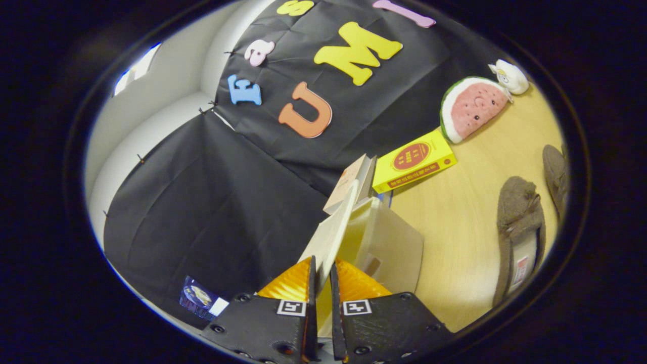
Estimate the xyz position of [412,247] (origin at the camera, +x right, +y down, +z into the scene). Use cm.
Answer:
(14.2, 12.2, 22.9)

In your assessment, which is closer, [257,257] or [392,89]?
[392,89]

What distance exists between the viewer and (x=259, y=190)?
3.467 feet

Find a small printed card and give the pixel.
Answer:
(201,298)

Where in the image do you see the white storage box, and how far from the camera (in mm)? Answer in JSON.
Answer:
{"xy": [389, 247], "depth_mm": 197}

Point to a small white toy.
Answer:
[510, 77]

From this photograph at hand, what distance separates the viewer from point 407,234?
23.8cm

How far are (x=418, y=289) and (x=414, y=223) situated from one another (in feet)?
0.597

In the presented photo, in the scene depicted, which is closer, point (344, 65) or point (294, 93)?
point (344, 65)

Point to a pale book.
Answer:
(354, 182)

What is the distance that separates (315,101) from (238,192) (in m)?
0.831

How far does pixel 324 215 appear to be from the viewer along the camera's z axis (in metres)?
1.107

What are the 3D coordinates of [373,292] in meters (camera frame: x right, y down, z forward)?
(0.028, 0.078, 0.077)

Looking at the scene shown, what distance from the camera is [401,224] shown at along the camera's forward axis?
24.2cm

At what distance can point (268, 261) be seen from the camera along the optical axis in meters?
0.893

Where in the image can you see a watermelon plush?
[470, 107]

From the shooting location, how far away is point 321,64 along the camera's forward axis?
59.7 centimetres

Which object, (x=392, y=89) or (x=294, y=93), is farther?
(x=294, y=93)

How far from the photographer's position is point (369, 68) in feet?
1.718

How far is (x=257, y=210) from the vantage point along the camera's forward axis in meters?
1.005

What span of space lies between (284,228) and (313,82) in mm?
1021

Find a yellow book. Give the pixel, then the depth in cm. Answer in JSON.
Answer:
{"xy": [414, 161], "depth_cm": 42.0}

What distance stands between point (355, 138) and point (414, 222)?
60.8 centimetres
